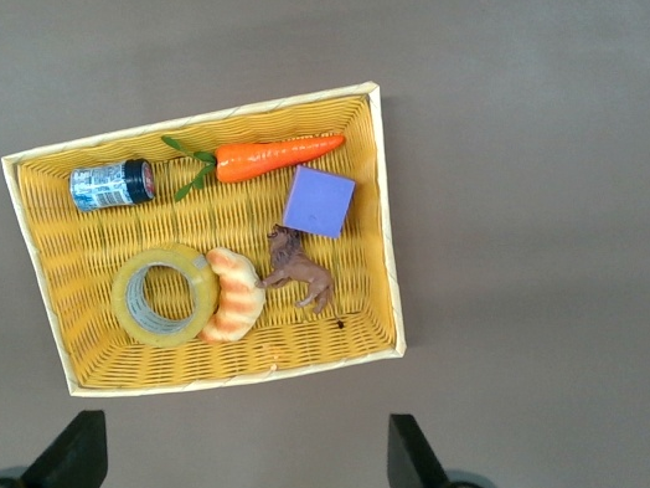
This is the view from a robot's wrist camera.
> If the striped croissant toy and the tape exchange spots in this image, where does the striped croissant toy sit relative to the tape, left or right?
[A] left [B] right
A
> If a scanner bar swept this photo starting at its right side, which would it pass over later, the purple block seen at (320, 195) or the tape?
[A] the purple block [B] the tape
B
> From the wrist camera's view, on which side of the gripper, right or left, could another object sit while sharing the purple block seen at (320, 195)'s side?
[A] right [B] left
A
> Taking image rows numbered from the bottom, is the row of the purple block seen at (320, 195) minus the row of the tape negative or positive?
[A] positive [B] negative
A
> Rotating the picture 90 degrees counterclockwise, which would sit farther right, the purple block seen at (320, 195) or the striped croissant toy?
[A] the purple block [B] the striped croissant toy
B
> With pixel rows counted downward from the top edge, which has the smaller row number, the striped croissant toy or the carrot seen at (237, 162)?
[A] the carrot [B] the striped croissant toy
A
